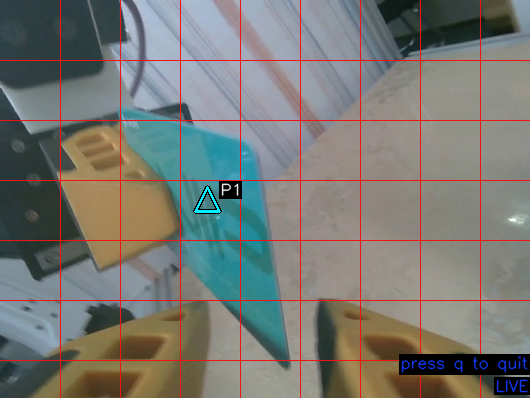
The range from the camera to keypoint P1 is 8 centimeters.
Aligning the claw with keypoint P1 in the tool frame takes 1 centimeter left and 4 centimeters up.
